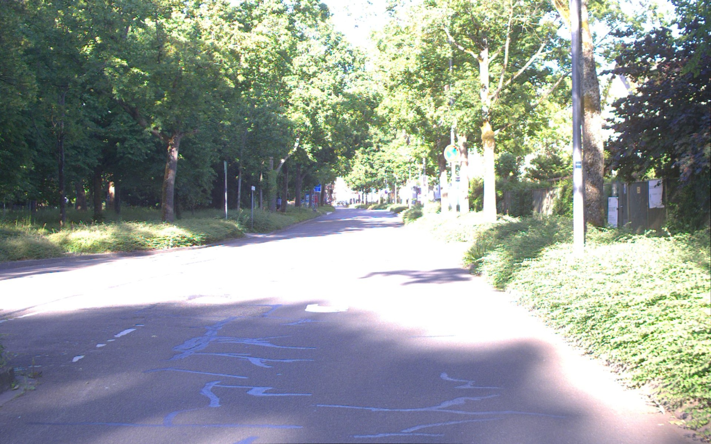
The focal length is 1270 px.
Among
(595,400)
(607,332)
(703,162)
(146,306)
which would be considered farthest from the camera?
(703,162)

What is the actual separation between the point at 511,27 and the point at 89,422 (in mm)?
34356

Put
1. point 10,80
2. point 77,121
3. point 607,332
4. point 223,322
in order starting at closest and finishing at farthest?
1. point 607,332
2. point 223,322
3. point 10,80
4. point 77,121

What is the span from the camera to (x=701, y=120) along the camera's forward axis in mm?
29826

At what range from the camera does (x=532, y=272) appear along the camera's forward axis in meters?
19.5

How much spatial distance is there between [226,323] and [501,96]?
1067 inches

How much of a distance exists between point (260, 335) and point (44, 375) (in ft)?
11.2

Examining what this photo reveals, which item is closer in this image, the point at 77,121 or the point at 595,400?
the point at 595,400

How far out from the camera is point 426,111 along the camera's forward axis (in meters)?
64.2

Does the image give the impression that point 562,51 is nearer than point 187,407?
No

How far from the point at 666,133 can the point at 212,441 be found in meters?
24.0

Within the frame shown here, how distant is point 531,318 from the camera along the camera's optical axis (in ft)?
50.9

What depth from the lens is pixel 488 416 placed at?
28.5 ft

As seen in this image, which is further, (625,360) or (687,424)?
(625,360)

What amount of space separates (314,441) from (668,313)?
361 centimetres

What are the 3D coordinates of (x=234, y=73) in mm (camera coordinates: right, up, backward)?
(-4109, 4958, -43802)

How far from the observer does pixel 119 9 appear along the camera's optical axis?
43387mm

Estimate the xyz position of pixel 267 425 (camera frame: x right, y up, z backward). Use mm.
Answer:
(-564, -1366, -8381)

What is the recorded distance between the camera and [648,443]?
7.94 m

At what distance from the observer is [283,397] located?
9516mm

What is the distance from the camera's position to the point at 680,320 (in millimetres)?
10057

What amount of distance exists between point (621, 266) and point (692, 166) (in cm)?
1459

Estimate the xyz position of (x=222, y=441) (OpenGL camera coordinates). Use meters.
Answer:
(-0.81, -1.37, -7.83)
